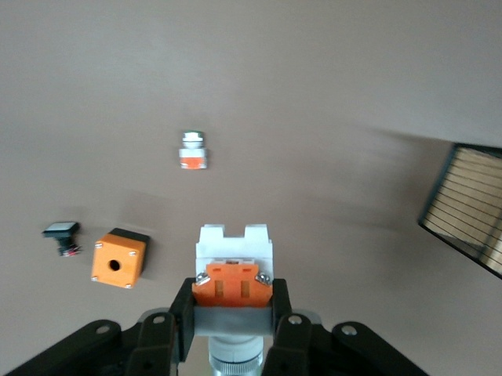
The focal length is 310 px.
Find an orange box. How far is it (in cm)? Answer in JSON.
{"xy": [117, 259], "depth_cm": 51.5}
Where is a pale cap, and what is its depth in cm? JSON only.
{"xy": [63, 231], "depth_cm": 54.1}
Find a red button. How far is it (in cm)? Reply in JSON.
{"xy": [232, 271], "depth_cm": 13.9}
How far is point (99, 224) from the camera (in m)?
0.566
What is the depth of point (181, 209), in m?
0.557
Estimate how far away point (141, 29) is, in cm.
48.4
